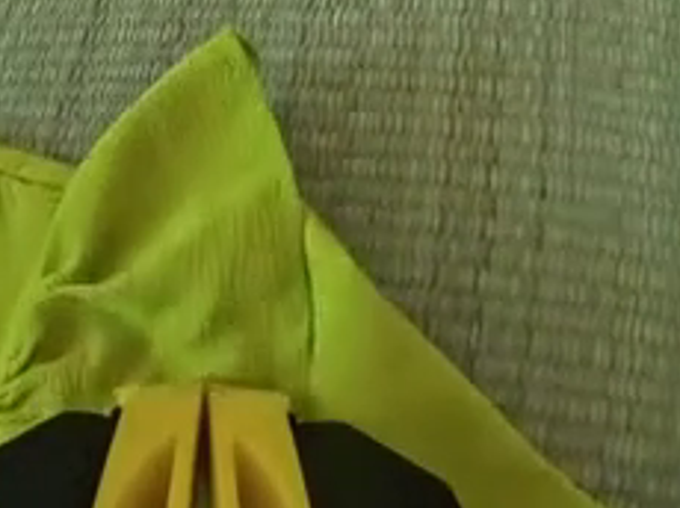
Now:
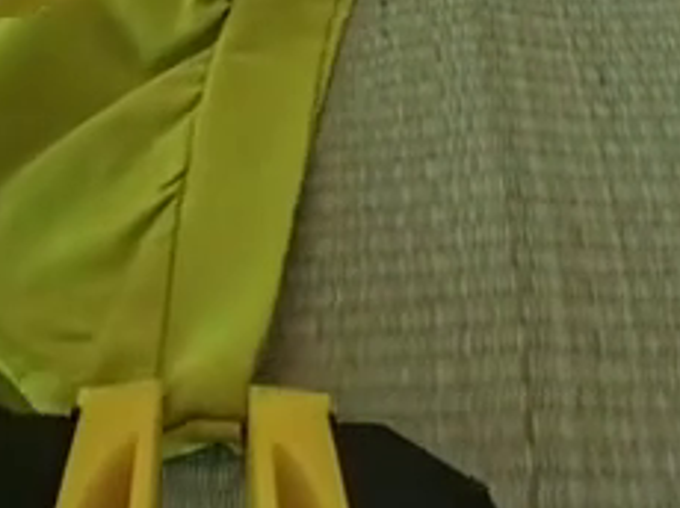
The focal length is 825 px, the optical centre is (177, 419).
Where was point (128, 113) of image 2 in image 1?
out of view
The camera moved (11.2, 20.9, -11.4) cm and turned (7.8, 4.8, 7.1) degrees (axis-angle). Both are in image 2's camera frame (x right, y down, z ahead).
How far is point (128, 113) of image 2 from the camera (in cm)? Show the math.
In image 1: out of view, so can't triangulate
Depth by eye: about 22.0 cm
